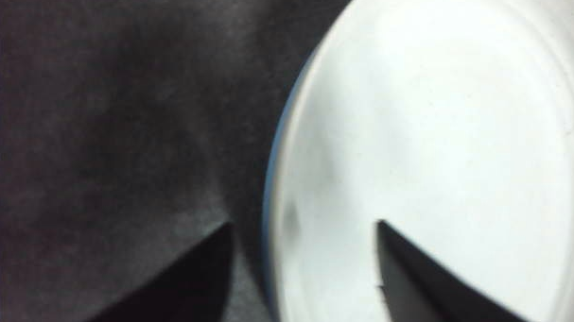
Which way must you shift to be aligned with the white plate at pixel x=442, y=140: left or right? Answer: That's right.
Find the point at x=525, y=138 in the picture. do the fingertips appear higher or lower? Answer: The fingertips are lower in the picture.
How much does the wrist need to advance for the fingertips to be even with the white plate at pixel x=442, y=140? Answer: Approx. 6.9 cm.
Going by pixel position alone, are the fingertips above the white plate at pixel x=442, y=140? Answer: No.
